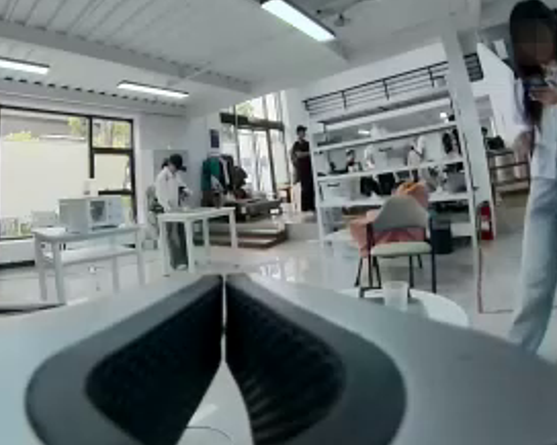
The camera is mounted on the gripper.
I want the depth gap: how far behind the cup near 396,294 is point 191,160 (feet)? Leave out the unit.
17.2
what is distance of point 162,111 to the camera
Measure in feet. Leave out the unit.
17.9
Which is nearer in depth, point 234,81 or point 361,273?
point 361,273
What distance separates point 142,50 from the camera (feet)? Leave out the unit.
10.9
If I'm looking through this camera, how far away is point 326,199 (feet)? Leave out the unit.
14.6
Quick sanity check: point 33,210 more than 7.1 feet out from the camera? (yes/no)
Yes
